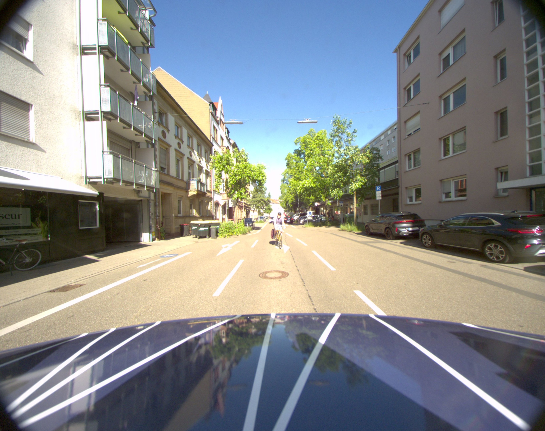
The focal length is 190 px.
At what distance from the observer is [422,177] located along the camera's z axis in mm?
14155

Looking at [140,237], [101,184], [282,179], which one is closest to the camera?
[101,184]

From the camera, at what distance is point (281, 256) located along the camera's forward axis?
777 centimetres

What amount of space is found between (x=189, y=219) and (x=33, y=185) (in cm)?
1260

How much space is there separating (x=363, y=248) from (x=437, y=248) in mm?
2833

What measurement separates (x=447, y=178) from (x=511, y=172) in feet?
11.0

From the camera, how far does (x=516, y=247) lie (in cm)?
519

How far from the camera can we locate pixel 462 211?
36.7ft

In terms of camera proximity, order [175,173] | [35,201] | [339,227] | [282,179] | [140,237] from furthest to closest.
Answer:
[282,179], [339,227], [175,173], [140,237], [35,201]

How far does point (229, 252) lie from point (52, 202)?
22.2ft

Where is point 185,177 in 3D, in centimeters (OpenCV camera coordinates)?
(-813, -374, 1777)

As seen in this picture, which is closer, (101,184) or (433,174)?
(101,184)

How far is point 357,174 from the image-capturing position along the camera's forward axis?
667 inches

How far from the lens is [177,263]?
7.46m

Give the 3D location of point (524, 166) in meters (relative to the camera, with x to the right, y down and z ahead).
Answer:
(10.96, -2.24, 8.37)

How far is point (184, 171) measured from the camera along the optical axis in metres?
17.5

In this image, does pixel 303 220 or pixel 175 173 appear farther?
pixel 303 220

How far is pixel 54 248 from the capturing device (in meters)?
7.07

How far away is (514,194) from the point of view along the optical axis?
874cm

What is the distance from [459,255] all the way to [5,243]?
15117 mm

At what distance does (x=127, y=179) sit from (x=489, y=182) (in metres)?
17.8

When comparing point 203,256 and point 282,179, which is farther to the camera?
point 282,179

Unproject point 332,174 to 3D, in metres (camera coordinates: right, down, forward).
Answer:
(5.81, -4.18, 18.77)
